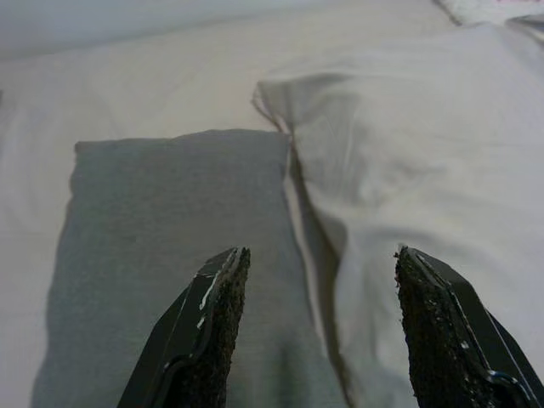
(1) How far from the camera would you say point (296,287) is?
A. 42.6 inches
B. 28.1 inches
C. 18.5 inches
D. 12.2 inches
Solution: D
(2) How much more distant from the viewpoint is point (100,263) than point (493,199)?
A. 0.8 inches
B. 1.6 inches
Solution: B
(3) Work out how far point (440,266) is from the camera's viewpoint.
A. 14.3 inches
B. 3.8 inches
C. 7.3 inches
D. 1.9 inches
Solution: B
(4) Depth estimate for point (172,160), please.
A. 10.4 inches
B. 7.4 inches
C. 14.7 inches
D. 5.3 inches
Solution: C
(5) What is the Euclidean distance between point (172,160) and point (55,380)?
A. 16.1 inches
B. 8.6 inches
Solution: B
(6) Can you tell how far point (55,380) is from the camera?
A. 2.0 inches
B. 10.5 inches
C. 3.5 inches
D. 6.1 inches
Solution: B
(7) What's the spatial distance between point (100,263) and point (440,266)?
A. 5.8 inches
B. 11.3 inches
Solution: B
